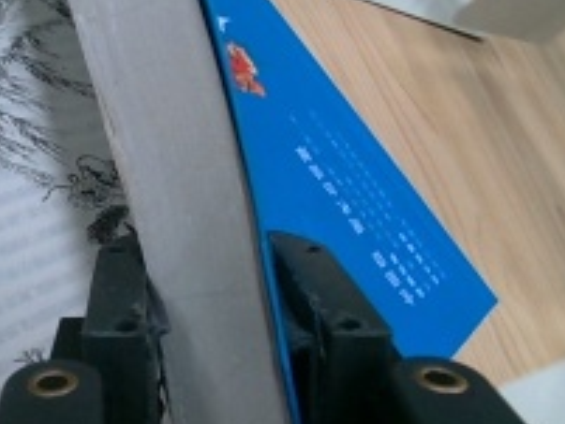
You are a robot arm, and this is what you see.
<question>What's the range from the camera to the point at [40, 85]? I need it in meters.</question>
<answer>0.190m</answer>
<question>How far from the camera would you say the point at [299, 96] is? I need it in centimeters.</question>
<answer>20.2cm</answer>
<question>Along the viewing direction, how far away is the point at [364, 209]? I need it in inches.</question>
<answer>7.4in</answer>
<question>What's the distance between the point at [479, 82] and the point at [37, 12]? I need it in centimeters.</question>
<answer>23.5cm</answer>
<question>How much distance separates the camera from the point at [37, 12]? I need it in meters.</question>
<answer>0.205m</answer>
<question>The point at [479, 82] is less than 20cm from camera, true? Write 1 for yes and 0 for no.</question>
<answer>0</answer>
